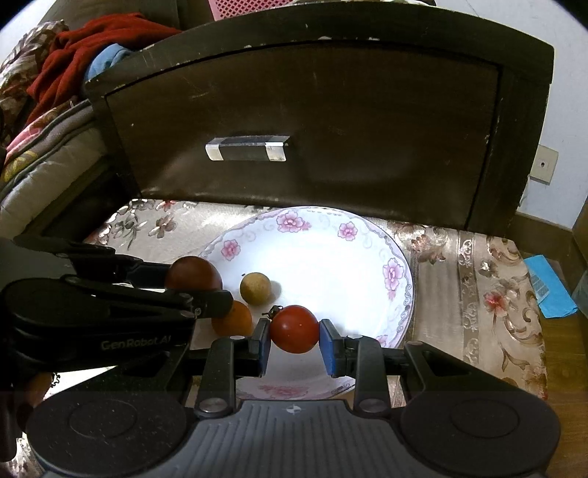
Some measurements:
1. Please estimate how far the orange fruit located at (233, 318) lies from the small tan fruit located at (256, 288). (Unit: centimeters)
roughly 3.3 centimeters
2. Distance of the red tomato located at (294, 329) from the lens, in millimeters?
132 millimeters or so.
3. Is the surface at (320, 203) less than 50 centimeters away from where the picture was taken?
yes
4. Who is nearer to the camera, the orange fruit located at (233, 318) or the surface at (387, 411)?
The surface at (387, 411) is nearer.
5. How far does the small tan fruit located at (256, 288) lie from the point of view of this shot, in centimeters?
21.2 centimeters, roughly.
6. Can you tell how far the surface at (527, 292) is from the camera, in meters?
The surface at (527, 292) sits about 0.185 meters away.
